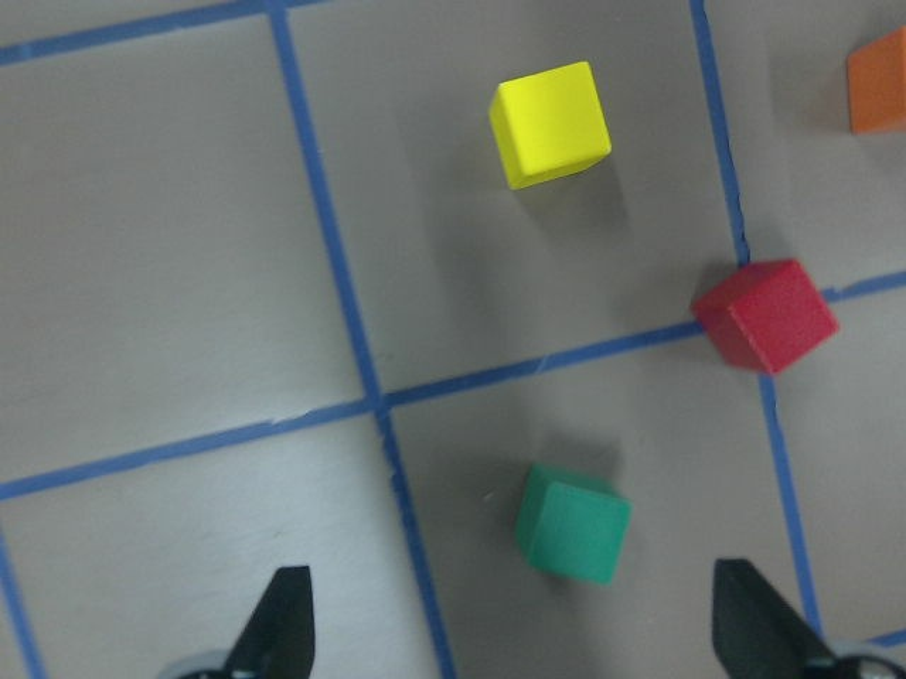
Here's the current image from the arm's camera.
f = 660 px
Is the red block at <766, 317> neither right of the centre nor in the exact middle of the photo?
No

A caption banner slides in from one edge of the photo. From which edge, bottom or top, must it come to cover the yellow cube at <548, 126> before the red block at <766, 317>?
Top

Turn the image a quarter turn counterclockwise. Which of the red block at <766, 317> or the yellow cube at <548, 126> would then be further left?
The yellow cube

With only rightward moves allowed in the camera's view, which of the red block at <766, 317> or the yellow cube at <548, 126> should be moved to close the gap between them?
The yellow cube

